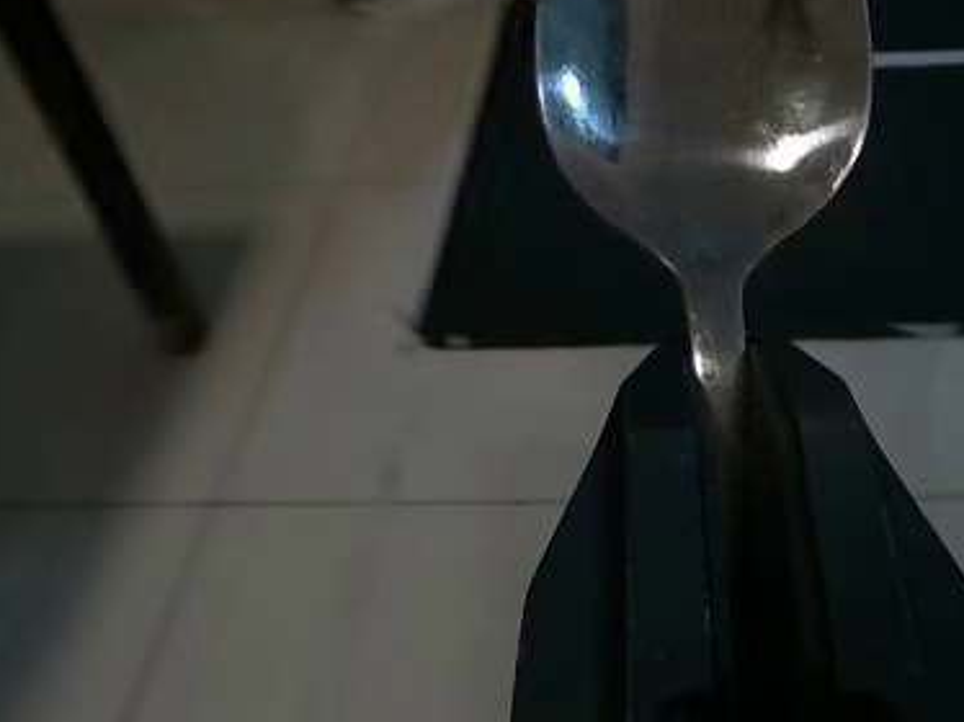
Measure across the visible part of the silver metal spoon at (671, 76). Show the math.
True span ≈ 3.9 cm
Edges: (537, 76), (872, 76)
Span in the image = 872 - 537 = 335 px
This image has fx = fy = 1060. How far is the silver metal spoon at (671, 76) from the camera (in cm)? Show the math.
Depth = focal length · true span / span in the image = 1060 · 3.9 / 335 = 12.3 cm
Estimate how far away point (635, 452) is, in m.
0.083
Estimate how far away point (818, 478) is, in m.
0.076
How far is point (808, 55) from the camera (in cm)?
11.6
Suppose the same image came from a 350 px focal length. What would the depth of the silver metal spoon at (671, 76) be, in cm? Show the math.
Depth = focal length · true span / span in the image = 350 · 3.9 / 335 = 4.1 cm
